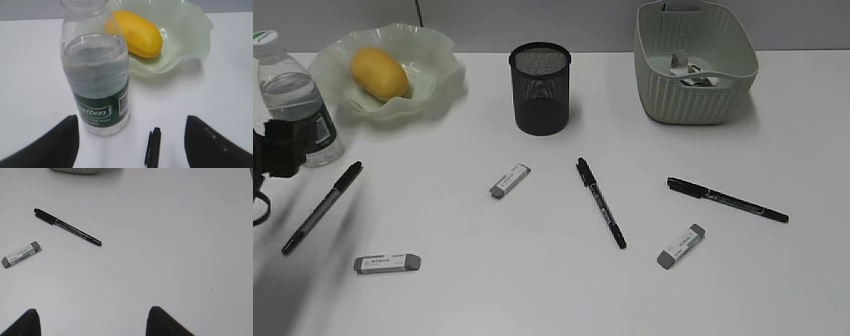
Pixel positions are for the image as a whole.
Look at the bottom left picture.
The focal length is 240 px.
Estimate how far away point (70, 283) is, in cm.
37.4
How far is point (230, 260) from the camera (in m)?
0.395
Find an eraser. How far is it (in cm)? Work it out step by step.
Position in the image: (21, 254)
Edges: (2, 264), (39, 244)
Size in pixels = sqrt((39 - 2)**2 + (264 - 244)**2) = 42 px
True size ~ 6.5 cm
Distance from the camera = focal length * true size / size in pixels = 240 * 6.5 / 42 = 37.1 cm
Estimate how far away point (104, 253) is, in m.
0.400
